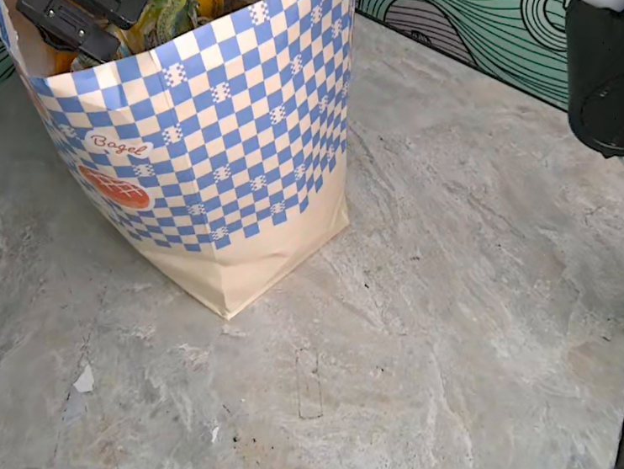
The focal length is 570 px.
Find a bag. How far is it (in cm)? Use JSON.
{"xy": [198, 134], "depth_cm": 35.0}
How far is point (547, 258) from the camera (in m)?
0.582
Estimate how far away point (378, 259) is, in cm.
55.8
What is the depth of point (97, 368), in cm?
46.2
